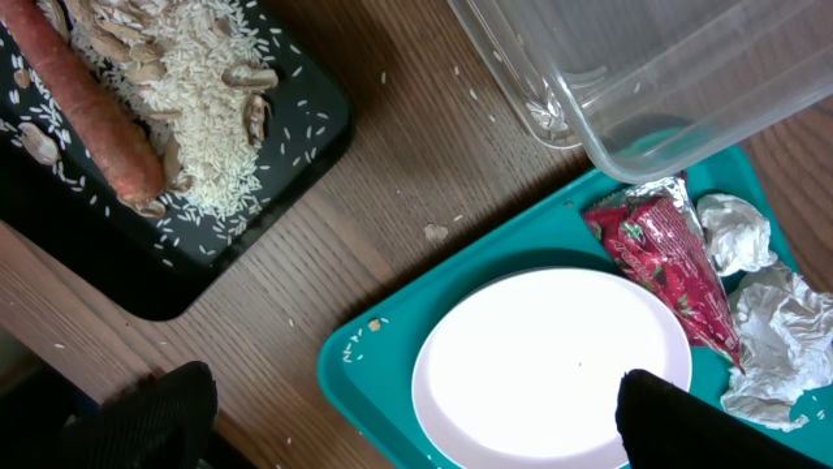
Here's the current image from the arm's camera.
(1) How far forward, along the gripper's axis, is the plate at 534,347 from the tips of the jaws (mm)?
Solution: about 159 mm
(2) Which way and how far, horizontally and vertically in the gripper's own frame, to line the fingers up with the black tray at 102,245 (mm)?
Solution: left by 198 mm / down by 49 mm
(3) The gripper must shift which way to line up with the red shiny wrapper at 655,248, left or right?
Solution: right
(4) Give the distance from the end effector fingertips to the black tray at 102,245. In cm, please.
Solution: about 26.0 cm
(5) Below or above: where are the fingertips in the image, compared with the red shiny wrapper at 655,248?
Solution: below
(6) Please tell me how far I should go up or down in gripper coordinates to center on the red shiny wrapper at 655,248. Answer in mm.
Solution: down by 39 mm
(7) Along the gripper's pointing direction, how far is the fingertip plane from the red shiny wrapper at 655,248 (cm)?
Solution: about 14.0 cm
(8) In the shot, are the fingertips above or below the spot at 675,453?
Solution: above
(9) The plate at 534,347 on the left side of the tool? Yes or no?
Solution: no
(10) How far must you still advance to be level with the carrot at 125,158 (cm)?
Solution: about 14.6 cm
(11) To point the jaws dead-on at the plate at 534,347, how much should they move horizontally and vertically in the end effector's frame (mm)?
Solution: right by 81 mm / down by 126 mm
